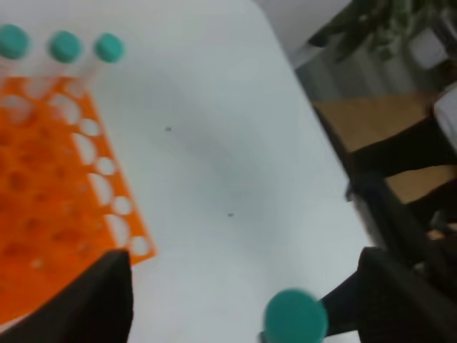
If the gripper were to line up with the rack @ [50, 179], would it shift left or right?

left

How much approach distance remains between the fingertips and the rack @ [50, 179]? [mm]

196

